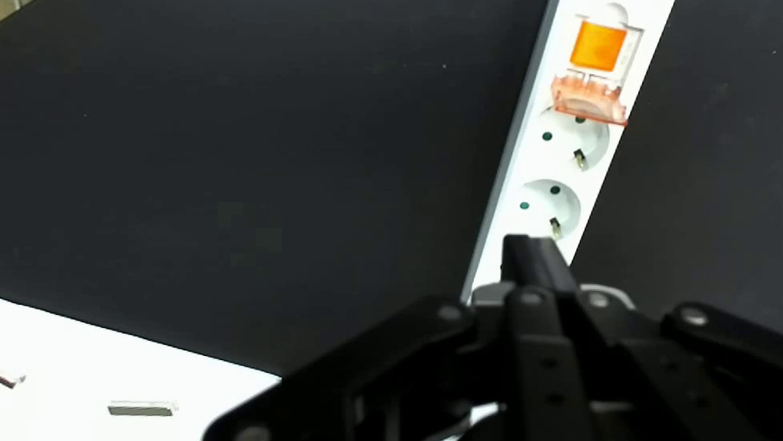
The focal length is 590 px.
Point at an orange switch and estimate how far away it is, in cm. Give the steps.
Pixel: (600, 45)
Edge pixels: (575, 42), (620, 51)
Size in pixels = sqrt((620 - 575)**2 + (51 - 42)**2) = 46 px
True size ~ 2.2 cm
Depth = focal length * true size / size in pixels = 590 * 2.2 / 46 = 28.2 cm
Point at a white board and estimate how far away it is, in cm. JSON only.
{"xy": [54, 432], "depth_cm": 47.2}
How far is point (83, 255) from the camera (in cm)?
40.1
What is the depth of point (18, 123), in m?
0.36
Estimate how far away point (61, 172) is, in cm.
37.3
